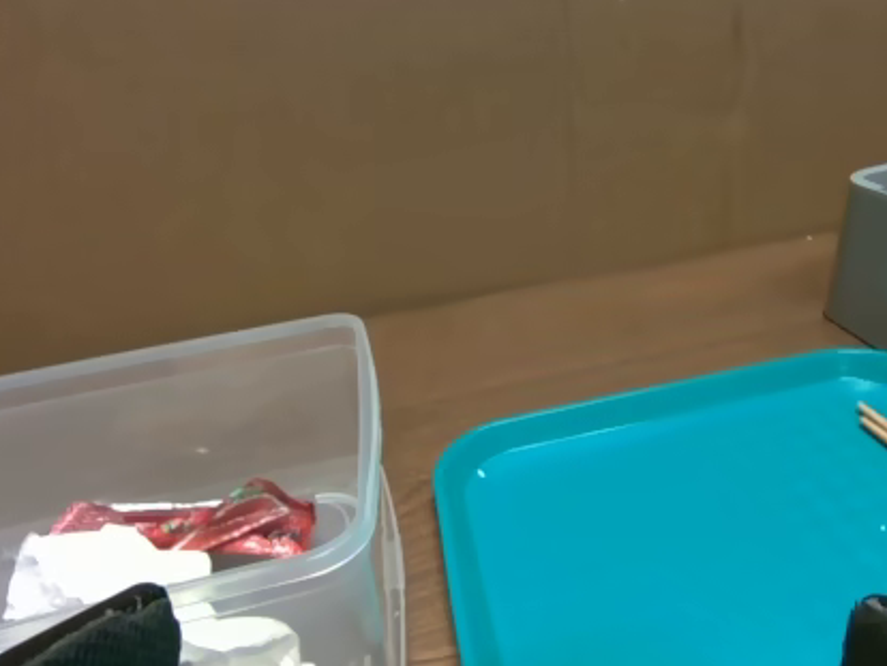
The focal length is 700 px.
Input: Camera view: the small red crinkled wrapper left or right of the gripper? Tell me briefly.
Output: Left, that's it.
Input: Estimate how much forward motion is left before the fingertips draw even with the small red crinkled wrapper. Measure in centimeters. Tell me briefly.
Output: 19.5 centimeters more.
